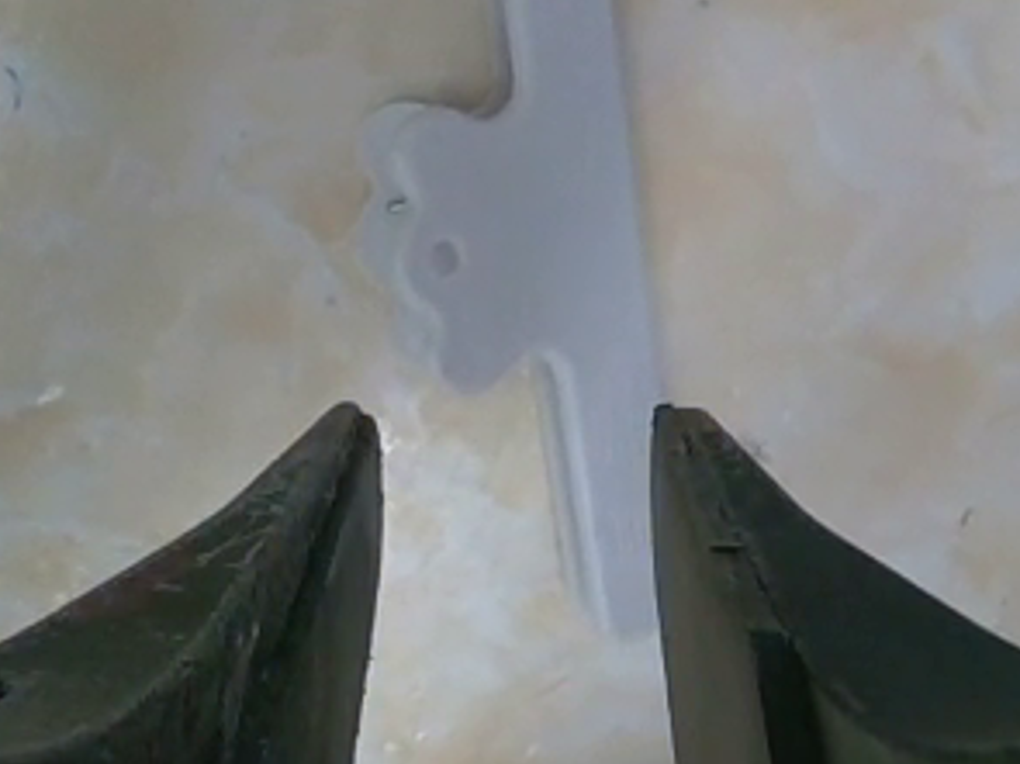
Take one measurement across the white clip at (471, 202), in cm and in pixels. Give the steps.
True size: about 4.6 cm
Edges: (364, 215), (639, 182)
Size in pixels = sqrt((639 - 364)^2 + (215 - 182)^2) = 277 px
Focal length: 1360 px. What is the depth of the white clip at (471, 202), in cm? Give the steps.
Depth = focal length * true size / size in pixels = 1360 * 4.6 / 277 = 22.6 cm
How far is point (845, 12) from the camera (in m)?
0.234
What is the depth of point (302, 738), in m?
0.096
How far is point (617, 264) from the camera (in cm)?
22.9
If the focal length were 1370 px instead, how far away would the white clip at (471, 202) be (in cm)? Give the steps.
Depth = focal length * true size / size in pixels = 1370 * 4.6 / 277 = 22.8 cm
